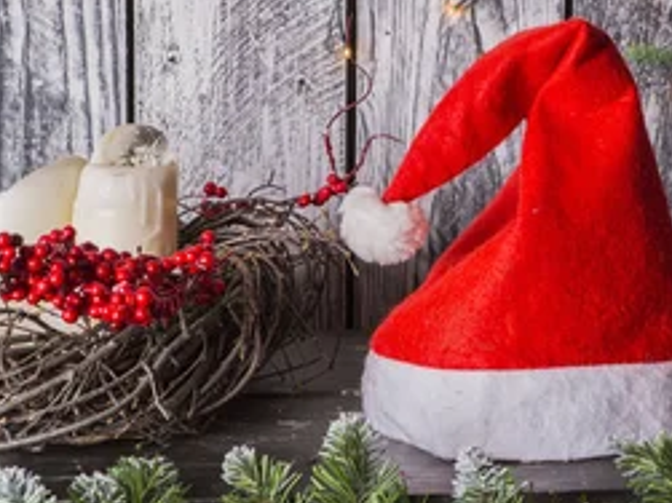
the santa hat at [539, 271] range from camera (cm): 159.2
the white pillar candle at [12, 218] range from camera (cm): 166.9
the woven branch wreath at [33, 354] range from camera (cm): 156.0
